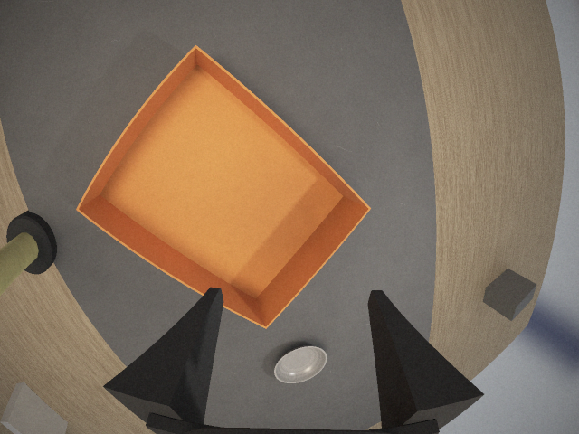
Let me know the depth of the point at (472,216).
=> 192.8cm
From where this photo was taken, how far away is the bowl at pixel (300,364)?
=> 48.2cm
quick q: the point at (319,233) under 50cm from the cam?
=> yes
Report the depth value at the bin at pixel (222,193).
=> 34.2cm
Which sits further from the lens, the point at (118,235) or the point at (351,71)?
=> the point at (351,71)
